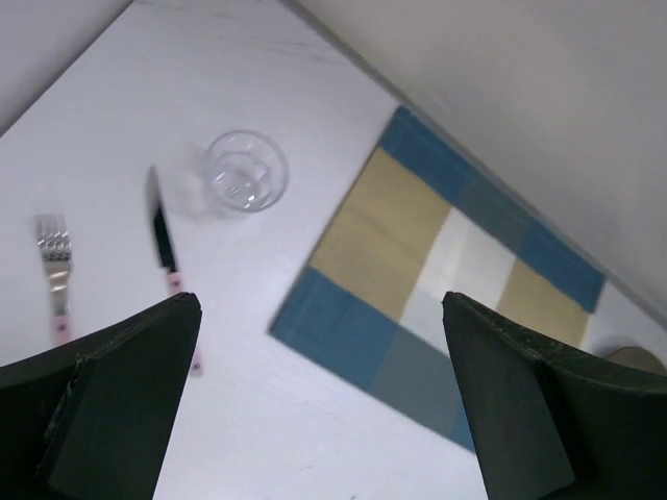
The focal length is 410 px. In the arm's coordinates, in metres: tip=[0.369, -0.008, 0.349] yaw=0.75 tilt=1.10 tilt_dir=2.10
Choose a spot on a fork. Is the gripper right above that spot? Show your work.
Fork: at (54, 244)
Where the gripper would land: (215, 317)
Error right in the image ≈ -0.158 m
Error up in the image ≈ 0.072 m
Image right, in the arm's axes = (cos(yaw), sin(yaw)) = (cos(0.75), sin(0.75)) = (0.732, 0.682)
Image up, in the arm's axes = (-sin(yaw), cos(yaw)) = (-0.682, 0.732)
Move = error right × image right + error up × image up = -0.158 × (0.732, 0.682) + 0.072 × (-0.682, 0.732) = (-0.165, -0.055) m
New position = tip + move = (0.369, -0.008) + (-0.165, -0.055) = (0.204, -0.063) m
Length of the move = √((-0.165)² + (-0.055)²) = 0.174 m
Lined up (within 0.02 m)? 0.174 ≥ 0.02, so no
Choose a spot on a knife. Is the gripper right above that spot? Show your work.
Knife: at (156, 213)
Where the gripper would land: (215, 317)
Error right in the image ≈ -0.066 m
Error up in the image ≈ 0.112 m
Image right, in the arm's axes = (cos(yaw), sin(yaw)) = (cos(0.75), sin(0.75)) = (0.732, 0.682)
Image up, in the arm's axes = (-sin(yaw), cos(yaw)) = (-0.682, 0.732)
Move = error right × image right + error up × image up = -0.066 × (0.732, 0.682) + 0.112 × (-0.682, 0.732) = (-0.125, 0.037) m
New position = tip + move = (0.369, -0.008) + (-0.125, 0.037) = (0.244, 0.029) m
Length of the move = √((-0.125)² + 0.037²) = 0.130 m
Lined up (within 0.02 m)? 0.130 ≥ 0.02, so no
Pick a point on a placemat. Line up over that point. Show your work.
Placemat: at (422, 228)
Where the gripper would land: (215, 317)
Error right in the image ≈ 0.273 m
Error up in the image ≈ 0.121 m
Image right, in the arm's axes = (cos(yaw), sin(yaw)) = (cos(0.75), sin(0.75)) = (0.732, 0.682)
Image up, in the arm's axes = (-sin(yaw), cos(yaw)) = (-0.682, 0.732)
Move = error right × image right + error up × image up = 0.273 × (0.732, 0.682) + 0.121 × (-0.682, 0.732) = (0.117, 0.275) m
New position = tip + move = (0.369, -0.008) + (0.117, 0.275) = (0.486, 0.267) m
Length of the move = √(0.117² + 0.275²) = 0.299 m
Lined up already (within 0.02 m)? 0.299 ≥ 0.02, so no
